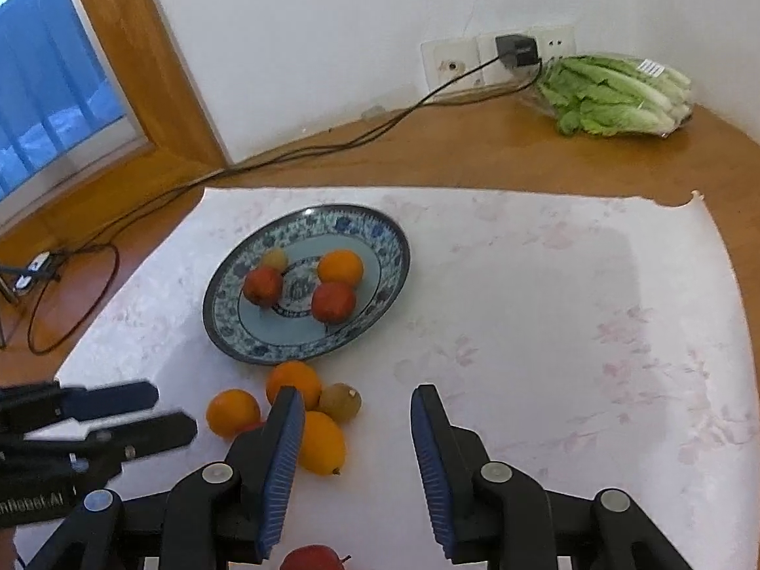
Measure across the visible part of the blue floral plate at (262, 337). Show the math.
Physical size ≈ 17.4 cm
Edges: (208, 333), (404, 235)
Size in pixels = sqrt((404 - 208)^2 + (333 - 235)^2) = 219 px
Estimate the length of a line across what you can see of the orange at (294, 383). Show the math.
Physical size ≈ 3.4 cm
Edges: (267, 380), (321, 387)
Size in pixels = sqrt((321 - 267)^2 + (387 - 380)^2) = 54 px
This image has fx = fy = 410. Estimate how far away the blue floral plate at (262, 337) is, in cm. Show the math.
Distance = focal length * physical size / size in pixels = 410 * 17.4 / 219 = 32.6 cm
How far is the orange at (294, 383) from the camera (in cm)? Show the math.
Distance = focal length * physical size / size in pixels = 410 * 3.4 / 54 = 25.8 cm
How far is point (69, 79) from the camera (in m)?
0.623
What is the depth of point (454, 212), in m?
0.355
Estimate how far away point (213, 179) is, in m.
0.574
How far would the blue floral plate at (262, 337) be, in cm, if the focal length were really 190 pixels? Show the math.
Distance = focal length * physical size / size in pixels = 190 * 17.4 / 219 = 15.1 cm
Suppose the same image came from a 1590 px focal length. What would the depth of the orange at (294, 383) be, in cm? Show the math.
Distance = focal length * physical size / size in pixels = 1590 * 3.4 / 54 = 100.1 cm
